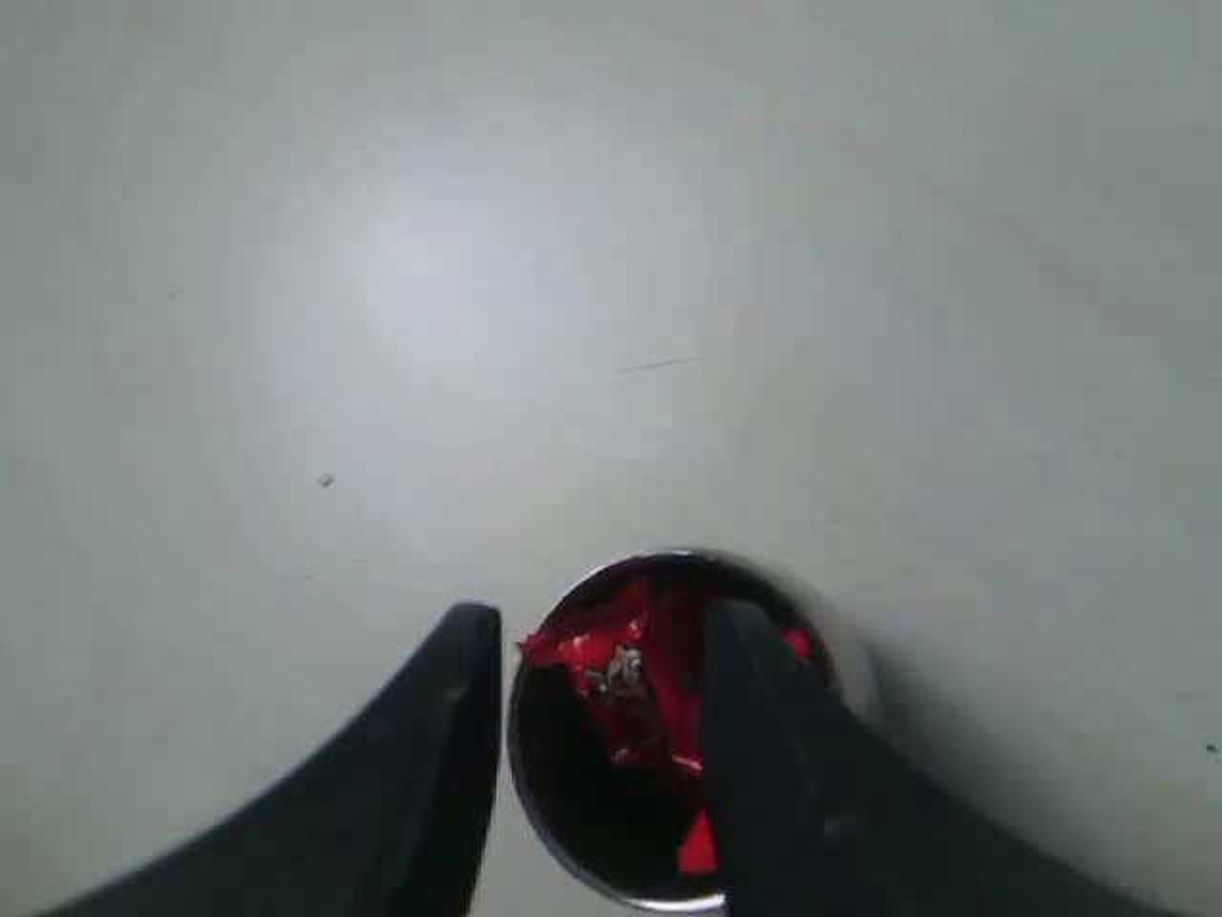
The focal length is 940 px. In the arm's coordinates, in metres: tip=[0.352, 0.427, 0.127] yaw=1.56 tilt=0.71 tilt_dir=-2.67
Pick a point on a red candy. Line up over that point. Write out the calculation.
Red candy: at (623, 673)
Where the gripper would land: (790, 672)
Error right in the picture ~ -0.021 m
Error up in the picture ~ 0.000 m
Picture right, in the arm's axes = (cos(yaw), sin(yaw)) = (cos(1.56), sin(1.56)) = (0.011, 1.000)
Picture up, in the arm's axes = (-sin(yaw), cos(yaw)) = (-1.000, 0.011)
Move = error right * picture right + error up * picture up = -0.021 * (0.011, 1.000) + 0.000 * (-1.000, 0.011) = (0.000, -0.021) m
Target = tip + move = (0.352, 0.427) + (0.000, -0.021) = (0.352, 0.406) m
Distance to move = sqrt(0.000**2 + (-0.021)**2) = 0.021 m
Lined up before the move (within 0.02 m)? 0.021 >= 0.02, so no
